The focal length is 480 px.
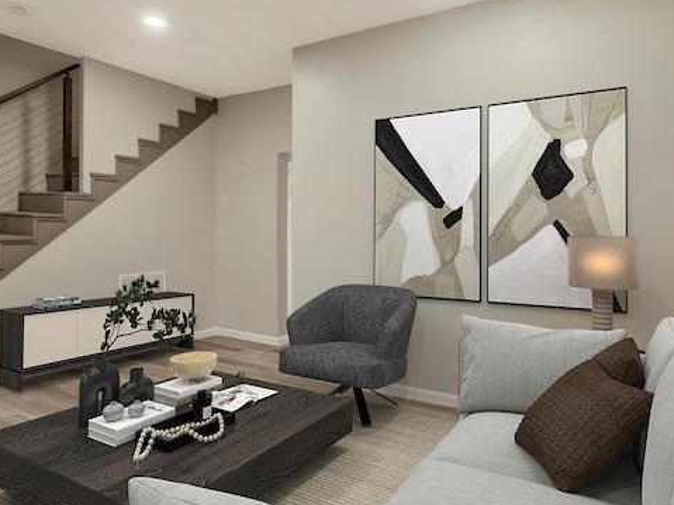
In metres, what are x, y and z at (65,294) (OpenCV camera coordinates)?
(-2.43, 0.38, 4.53)

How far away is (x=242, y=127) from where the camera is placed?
18.4ft

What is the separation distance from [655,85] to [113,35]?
4.02 m

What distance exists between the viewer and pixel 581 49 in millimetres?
2876

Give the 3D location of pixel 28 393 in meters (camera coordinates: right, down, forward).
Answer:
(-2.31, 1.06, 3.83)

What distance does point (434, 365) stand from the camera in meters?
3.44

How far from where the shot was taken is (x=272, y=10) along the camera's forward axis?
3.48 meters

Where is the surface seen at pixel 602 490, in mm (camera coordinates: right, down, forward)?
(790, 706, 1368)

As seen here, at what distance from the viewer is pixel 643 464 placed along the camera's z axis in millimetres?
1326

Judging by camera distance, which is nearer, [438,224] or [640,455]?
[640,455]

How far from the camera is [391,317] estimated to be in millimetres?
3053

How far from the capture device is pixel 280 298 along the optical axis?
537cm

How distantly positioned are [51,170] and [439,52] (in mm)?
4145

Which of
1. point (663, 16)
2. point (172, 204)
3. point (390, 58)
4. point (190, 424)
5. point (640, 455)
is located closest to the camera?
point (640, 455)

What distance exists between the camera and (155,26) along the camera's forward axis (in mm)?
3833

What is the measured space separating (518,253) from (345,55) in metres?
2.10

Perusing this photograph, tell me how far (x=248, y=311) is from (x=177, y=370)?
3177 mm

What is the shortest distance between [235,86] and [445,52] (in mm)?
2727

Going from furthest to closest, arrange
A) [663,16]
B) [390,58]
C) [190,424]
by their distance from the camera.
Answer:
[390,58], [663,16], [190,424]

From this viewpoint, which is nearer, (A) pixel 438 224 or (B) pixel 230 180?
(A) pixel 438 224

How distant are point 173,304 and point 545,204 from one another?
3636 mm

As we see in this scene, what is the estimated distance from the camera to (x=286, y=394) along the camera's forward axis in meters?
2.60

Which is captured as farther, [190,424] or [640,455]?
[190,424]
